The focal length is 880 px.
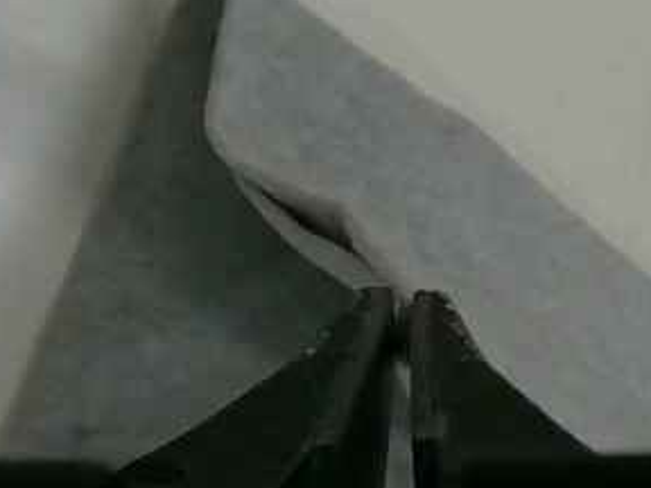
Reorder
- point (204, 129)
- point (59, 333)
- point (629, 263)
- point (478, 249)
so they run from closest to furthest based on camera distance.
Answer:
1. point (59, 333)
2. point (204, 129)
3. point (478, 249)
4. point (629, 263)

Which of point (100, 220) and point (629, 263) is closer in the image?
point (100, 220)

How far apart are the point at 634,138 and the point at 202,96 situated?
0.292 metres

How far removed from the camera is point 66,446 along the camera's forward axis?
0.222m

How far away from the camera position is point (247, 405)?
9.6 cm

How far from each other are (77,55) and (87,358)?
0.255ft

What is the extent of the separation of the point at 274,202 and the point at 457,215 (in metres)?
0.098

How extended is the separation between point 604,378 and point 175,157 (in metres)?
0.252

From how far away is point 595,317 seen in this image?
0.406m

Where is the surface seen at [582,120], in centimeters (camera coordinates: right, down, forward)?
(12.7, -6.1, 42.4)

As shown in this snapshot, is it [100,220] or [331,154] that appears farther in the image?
[331,154]

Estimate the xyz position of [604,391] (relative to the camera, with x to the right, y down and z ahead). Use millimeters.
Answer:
(132, 70, 407)

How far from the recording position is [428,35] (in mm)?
341

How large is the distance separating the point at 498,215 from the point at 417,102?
6.4cm

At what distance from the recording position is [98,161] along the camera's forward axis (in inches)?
9.34

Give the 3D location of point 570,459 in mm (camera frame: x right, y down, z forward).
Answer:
(10, 8, 33)

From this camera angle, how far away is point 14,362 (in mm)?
218

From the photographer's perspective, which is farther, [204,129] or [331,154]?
[331,154]

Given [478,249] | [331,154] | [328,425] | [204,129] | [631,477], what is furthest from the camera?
[478,249]

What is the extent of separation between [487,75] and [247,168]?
0.159 metres

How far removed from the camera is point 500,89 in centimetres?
37.4

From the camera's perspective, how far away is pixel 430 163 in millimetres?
319

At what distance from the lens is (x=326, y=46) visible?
0.282 metres
